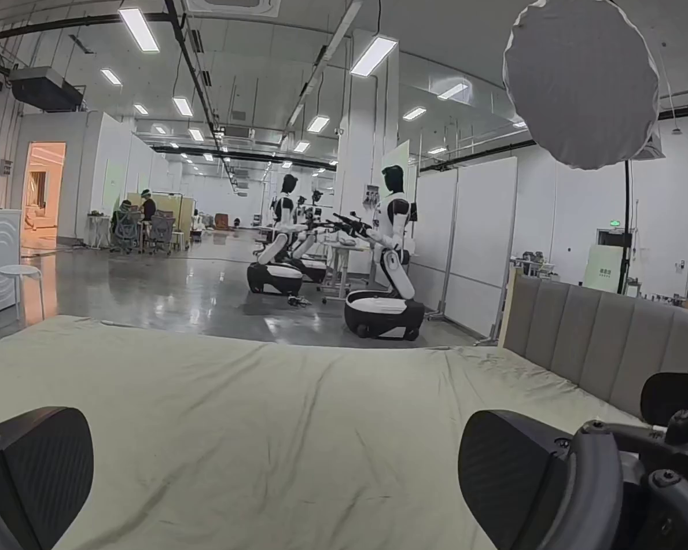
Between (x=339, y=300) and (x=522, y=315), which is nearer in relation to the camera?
(x=522, y=315)

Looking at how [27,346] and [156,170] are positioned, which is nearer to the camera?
[27,346]

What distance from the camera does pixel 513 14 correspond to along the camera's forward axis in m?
4.244

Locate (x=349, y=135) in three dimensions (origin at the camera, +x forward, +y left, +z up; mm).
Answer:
(6348, -194, 2846)

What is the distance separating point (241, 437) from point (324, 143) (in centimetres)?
875.5

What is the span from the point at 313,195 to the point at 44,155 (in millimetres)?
6670

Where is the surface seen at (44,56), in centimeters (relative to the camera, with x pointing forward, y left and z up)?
(416.8, 671.8, 514.2)

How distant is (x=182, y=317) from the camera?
9.312 feet

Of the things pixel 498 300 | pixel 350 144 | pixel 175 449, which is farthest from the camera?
pixel 350 144

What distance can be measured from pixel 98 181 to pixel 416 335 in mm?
7135

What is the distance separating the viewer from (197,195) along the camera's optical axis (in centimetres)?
755.5

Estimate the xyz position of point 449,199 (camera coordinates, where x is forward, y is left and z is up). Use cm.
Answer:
(391.7, -132.8, 90.9)

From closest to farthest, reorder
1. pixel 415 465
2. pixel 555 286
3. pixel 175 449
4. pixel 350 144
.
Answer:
pixel 175 449, pixel 415 465, pixel 555 286, pixel 350 144

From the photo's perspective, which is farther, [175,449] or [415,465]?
[415,465]

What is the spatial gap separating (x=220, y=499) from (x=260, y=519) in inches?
2.90

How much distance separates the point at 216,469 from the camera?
48.6cm

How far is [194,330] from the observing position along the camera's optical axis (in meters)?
2.546

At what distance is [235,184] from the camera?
7846 mm

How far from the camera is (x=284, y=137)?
8.272 m

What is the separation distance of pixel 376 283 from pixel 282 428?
5.029 m

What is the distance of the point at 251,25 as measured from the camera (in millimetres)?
5658

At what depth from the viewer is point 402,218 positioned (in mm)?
2819

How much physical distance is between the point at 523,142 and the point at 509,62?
8045 mm
